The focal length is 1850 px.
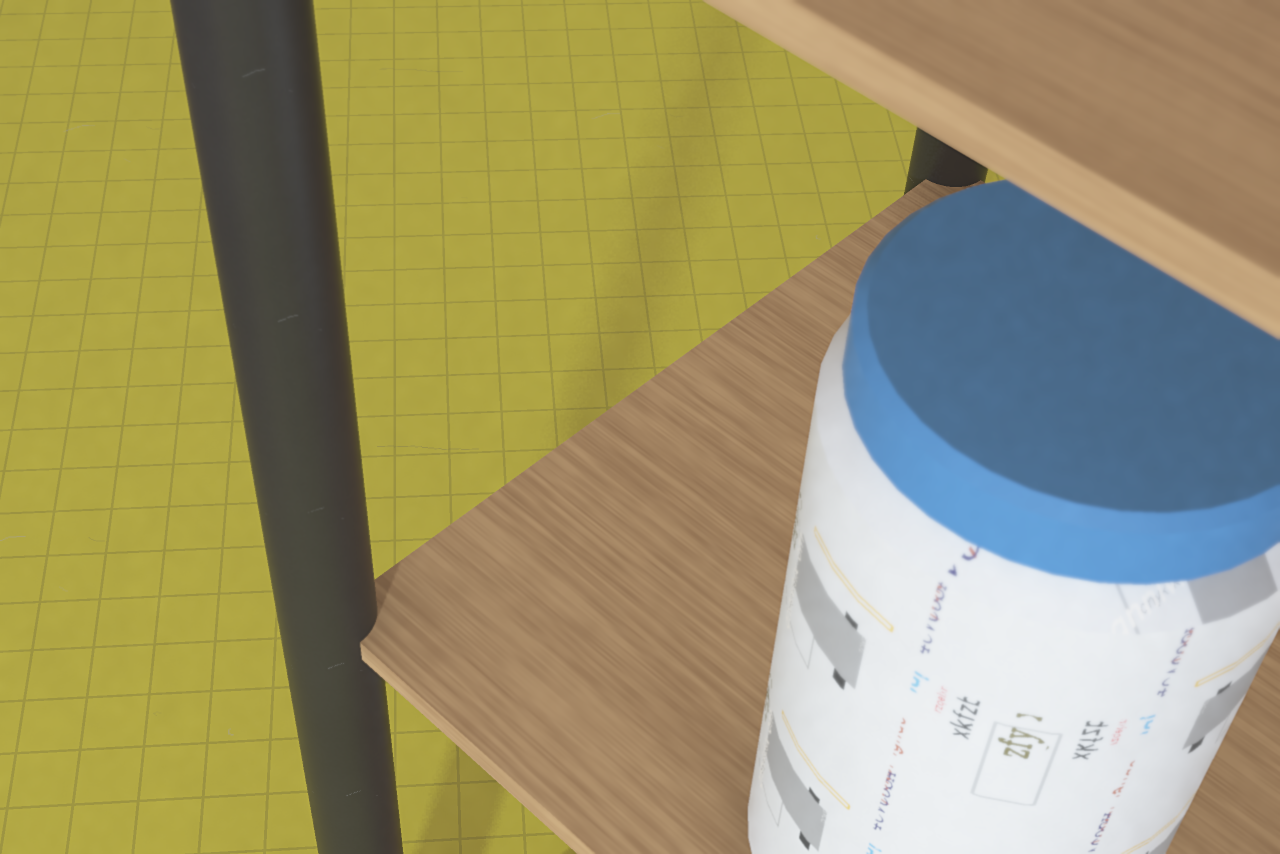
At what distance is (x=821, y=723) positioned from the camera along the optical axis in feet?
1.004

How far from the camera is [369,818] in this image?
17.91 inches

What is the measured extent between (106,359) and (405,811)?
0.825 ft

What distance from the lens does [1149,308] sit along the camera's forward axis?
27.0 cm

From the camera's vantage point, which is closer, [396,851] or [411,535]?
[396,851]

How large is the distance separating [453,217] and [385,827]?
0.415 m

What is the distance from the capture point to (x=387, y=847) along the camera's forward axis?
0.470 m

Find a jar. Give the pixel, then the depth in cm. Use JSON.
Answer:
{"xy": [1020, 548], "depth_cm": 25.1}

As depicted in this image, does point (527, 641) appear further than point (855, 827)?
Yes

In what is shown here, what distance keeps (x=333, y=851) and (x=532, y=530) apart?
0.106m

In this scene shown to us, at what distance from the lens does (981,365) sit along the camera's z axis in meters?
0.260

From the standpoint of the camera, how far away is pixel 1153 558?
247 mm

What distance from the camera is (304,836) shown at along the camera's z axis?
61.8 cm

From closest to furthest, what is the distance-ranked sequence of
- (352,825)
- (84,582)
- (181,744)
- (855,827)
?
(855,827), (352,825), (181,744), (84,582)

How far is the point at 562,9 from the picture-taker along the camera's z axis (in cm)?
94.0

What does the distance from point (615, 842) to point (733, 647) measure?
0.181 ft

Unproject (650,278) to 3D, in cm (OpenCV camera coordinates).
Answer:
(0.5, -6.5, 80.8)

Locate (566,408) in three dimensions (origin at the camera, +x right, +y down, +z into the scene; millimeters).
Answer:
(-30, -8, 754)
